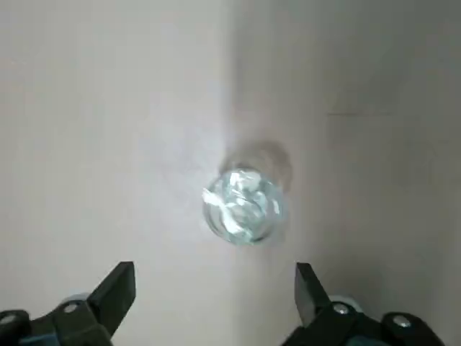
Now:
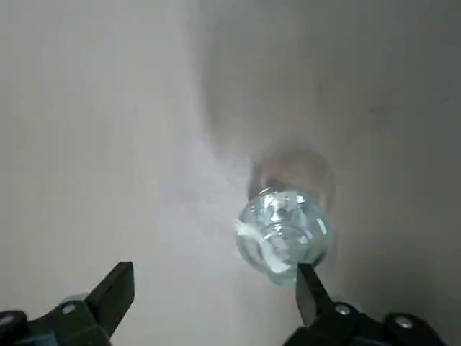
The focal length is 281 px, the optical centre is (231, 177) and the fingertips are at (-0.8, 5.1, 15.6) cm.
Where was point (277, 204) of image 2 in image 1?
[242, 182]
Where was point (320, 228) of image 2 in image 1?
[274, 206]
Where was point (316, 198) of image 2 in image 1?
[275, 182]
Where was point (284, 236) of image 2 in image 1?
[243, 207]
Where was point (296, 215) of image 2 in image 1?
[256, 193]
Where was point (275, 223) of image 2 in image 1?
[237, 197]
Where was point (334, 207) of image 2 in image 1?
[290, 192]
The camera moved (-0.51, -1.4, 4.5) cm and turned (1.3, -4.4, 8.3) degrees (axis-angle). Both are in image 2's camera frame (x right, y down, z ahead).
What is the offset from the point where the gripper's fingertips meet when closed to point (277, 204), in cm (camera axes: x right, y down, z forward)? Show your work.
Match in image 1: (242, 182)
Lens distortion: small
Without the rotation = (242, 182) rotated by (-1.3, 4.4, -8.3) degrees = (265, 185)
Disparity in y = 185 − 204 = -19 px
Pixels from centre = 185 − 177 = 8 px
Depth = (focal length × move down − pixels from centre × move ahead) ÷ disparity = (281 × (-1.4) − 8 × 4.5) ÷ (-19) = (-393.4 − 36) ÷ (-19) = -429.4 ÷ (-19) = 22.6 cm
Right of the camera = (x − centre x) × depth ÷ focal length = (277 − 231) × 22.6 ÷ 281 = 3.7 cm
Down from the camera = (y − centre y) × depth ÷ focal length = (204 − 177) × 22.6 ÷ 281 = 2.2 cm
Offset = (right, down, depth) − fingertips = (3.7, 2.2, 22.6) − (-0.8, 5.1, 15.6) = (4.5, -2.9, 7.0) cm
Is that point where the fingertips would close? no
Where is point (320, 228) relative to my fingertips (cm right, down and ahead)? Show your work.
Match in image 1: (274, 206)
Lens distortion: small
Without the rotation = (274, 206) rotated by (-1.3, 4.4, -8.3) degrees = (301, 205)
Disparity in y = 205 − 228 = -23 px
Pixels from centre = 205 − 177 = 28 px
Depth = (focal length × move down − pixels from centre × move ahead) ÷ disparity = (281 × (-1.4) − 28 × 4.5) ÷ (-23) = (-393.4 − 126) ÷ (-23) = -519.4 ÷ (-23) = 22.6 cm
Right of the camera = (x − centre x) × depth ÷ focal length = (320 − 231) × 22.6 ÷ 281 = 7.2 cm
Down from the camera = (y − centre y) × depth ÷ focal length = (228 − 177) × 22.6 ÷ 281 = 4.1 cm
Offset = (right, down, depth) − fingertips = (7.2, 4.1, 22.6) − (-0.8, 5.1, 15.6) = (8.0, -1.0, 7.0) cm
Is that point where the fingertips would close? no
